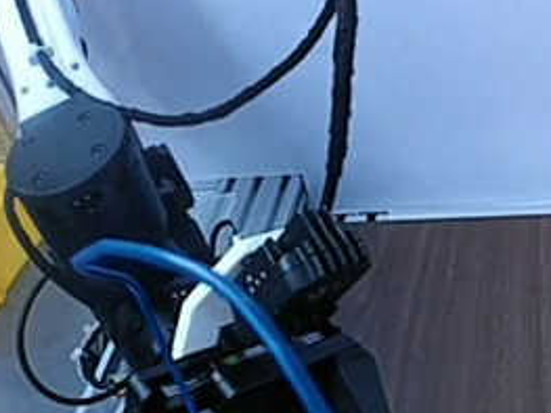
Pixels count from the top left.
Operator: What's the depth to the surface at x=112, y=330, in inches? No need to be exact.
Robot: 13
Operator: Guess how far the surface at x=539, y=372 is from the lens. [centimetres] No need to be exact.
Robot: 46
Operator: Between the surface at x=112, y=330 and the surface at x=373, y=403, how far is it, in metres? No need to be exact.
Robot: 0.13
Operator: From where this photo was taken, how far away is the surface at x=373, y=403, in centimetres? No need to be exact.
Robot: 28
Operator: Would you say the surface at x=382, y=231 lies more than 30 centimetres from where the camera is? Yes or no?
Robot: yes
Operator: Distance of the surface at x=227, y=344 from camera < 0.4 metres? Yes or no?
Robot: yes
